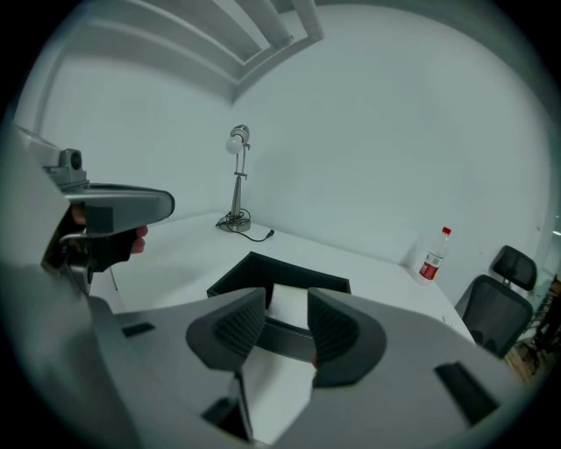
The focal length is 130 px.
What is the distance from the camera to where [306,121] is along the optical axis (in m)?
0.506

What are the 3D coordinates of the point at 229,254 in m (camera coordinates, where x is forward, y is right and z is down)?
(0.405, -0.173, 0.102)

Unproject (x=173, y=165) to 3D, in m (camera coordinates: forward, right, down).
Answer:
(0.504, -0.526, -0.280)

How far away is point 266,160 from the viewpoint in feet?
2.062

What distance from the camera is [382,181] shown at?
0.435 metres

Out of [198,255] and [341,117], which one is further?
[341,117]

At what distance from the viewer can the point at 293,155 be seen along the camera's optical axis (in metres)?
0.567

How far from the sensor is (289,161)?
58.1 centimetres

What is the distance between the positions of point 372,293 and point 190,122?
1037 mm

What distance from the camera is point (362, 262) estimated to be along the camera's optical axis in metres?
0.466

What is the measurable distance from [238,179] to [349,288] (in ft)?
1.806

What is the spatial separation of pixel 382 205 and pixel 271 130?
0.619 metres

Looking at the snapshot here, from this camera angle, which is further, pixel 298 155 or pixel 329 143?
pixel 298 155

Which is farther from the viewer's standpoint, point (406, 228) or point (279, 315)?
point (406, 228)

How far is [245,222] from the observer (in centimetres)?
61.4

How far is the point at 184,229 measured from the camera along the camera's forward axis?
19.69 inches

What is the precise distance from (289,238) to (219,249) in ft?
0.968
